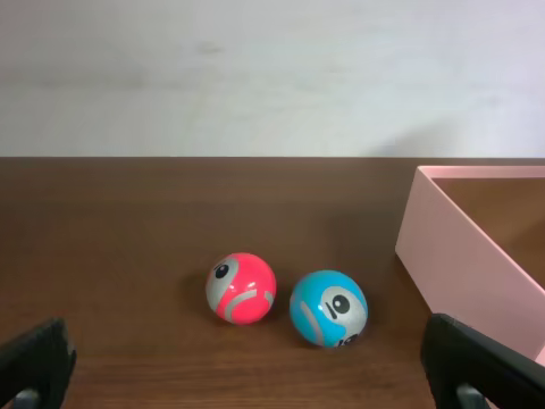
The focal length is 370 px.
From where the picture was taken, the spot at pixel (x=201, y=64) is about 55 cm away.
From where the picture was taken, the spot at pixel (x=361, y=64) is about 57 cm away.
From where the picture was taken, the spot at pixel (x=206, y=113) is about 58 cm away.
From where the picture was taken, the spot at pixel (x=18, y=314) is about 30 cm away.
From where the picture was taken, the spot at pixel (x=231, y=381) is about 26 cm away.
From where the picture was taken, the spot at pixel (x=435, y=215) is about 33 cm away.
